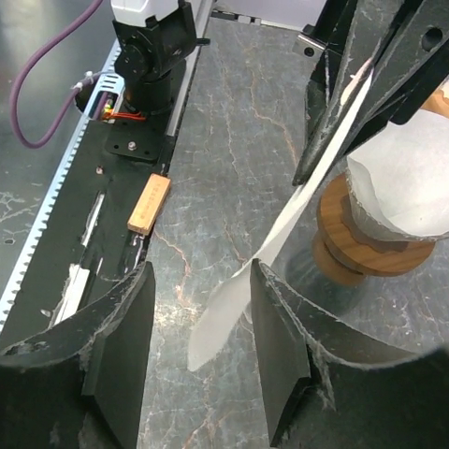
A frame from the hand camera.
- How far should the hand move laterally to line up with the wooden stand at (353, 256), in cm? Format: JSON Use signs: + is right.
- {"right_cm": 11.7}
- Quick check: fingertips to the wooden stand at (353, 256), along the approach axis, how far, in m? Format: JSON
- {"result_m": 0.102}
